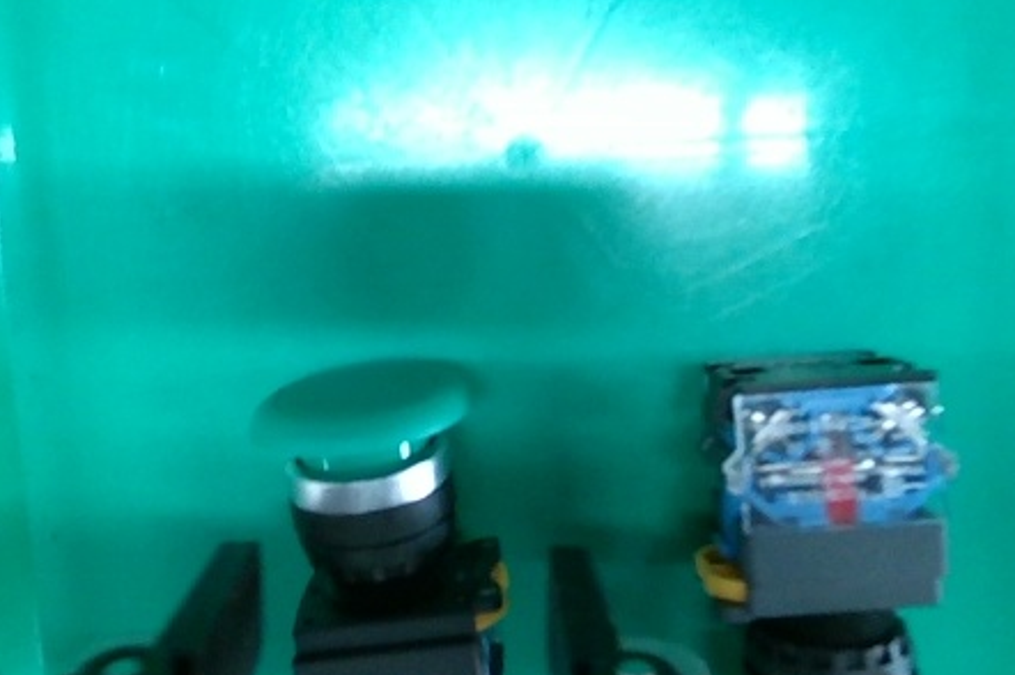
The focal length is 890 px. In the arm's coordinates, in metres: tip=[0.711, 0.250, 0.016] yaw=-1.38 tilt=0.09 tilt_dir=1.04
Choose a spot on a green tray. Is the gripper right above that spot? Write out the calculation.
Green tray: pixel (577, 60)
Where the gripper would land: (408, 595)
Offset right in the picture ≈ 0.033 m
Offset up in the picture ≈ 0.098 m
Picture right, in the arm's axes = (cos(yaw), sin(yaw)) = (cos(-1.38), sin(-1.38)) = (0.190, -0.982)
Picture up, in the arm's axes = (-sin(yaw), cos(yaw)) = (0.982, 0.190)
Move = offset right × picture right + offset up × picture up = 0.033 × (0.190, -0.982) + 0.098 × (0.982, 0.190) = (0.103, -0.014) m
New position = tip + move = (0.711, 0.250) + (0.103, -0.014) = (0.814, 0.236) m
Distance to move = √(0.103² + (-0.014)²) = 0.104 m
Lined up (within 0.02 m)? 0.104 ≥ 0.02, so no
